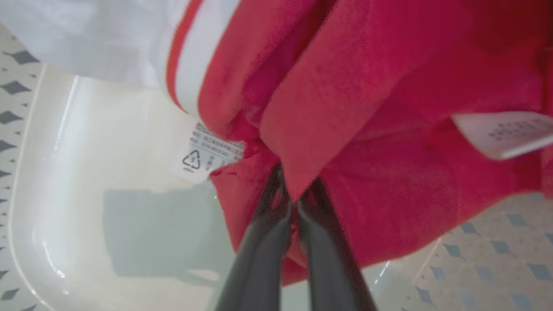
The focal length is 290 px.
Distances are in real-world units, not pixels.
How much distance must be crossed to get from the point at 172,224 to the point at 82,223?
0.046 metres

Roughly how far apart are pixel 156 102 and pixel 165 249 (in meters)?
0.074

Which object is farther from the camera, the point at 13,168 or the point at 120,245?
the point at 120,245

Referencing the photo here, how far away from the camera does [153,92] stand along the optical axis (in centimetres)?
13.5

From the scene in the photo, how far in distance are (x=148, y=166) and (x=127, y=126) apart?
2.1 cm

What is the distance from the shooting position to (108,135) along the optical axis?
0.461 ft

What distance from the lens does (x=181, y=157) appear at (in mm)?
141

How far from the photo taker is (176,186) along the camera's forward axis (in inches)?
5.66

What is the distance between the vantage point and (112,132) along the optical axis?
0.460 ft

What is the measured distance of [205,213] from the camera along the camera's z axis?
14.5 cm

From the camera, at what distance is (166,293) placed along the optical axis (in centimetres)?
15.1

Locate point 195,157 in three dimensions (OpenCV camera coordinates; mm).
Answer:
(-39, 1, 141)

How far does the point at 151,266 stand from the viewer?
0.495 feet

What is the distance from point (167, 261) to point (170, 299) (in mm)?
20

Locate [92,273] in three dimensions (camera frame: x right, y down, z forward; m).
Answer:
(-0.094, 0.061, 0.152)

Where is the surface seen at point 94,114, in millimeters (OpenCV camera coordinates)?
(-85, -19, 138)

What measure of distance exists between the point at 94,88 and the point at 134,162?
38 mm

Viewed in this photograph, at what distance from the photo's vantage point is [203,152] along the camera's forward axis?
0.460ft

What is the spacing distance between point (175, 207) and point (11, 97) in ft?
0.259
